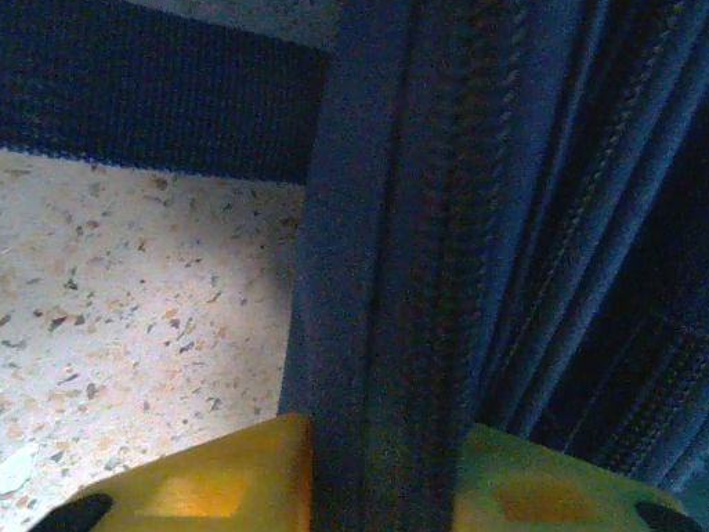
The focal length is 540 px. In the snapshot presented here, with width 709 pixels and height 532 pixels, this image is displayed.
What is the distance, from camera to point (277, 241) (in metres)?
0.135

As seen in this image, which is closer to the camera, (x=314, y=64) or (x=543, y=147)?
(x=543, y=147)

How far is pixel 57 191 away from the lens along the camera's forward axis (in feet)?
0.296

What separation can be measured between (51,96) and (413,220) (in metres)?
0.062

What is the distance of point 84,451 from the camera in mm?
115

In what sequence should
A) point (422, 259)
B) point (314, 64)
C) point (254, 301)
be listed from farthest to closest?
point (254, 301), point (314, 64), point (422, 259)

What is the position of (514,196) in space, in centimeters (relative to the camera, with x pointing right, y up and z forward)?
(1.9, 0.8, 6.4)

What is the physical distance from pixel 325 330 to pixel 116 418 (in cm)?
6.5

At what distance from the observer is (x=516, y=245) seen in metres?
0.072

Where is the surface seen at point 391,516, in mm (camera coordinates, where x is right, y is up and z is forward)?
(5, -33, 71)

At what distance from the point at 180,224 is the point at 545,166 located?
0.242 ft

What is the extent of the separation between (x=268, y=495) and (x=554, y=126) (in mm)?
59

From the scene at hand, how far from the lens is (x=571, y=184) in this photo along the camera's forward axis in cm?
8.0

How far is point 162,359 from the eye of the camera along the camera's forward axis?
121mm

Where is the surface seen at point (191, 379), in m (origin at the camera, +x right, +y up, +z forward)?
(-0.039, -0.027, 0.131)

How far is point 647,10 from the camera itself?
0.236 ft

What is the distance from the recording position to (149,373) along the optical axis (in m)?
0.120

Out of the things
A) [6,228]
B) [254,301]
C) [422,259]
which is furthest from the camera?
[254,301]

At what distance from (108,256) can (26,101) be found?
3.1 cm

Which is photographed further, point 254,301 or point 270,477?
point 254,301

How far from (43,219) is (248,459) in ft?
0.175

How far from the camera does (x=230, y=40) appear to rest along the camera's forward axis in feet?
0.320
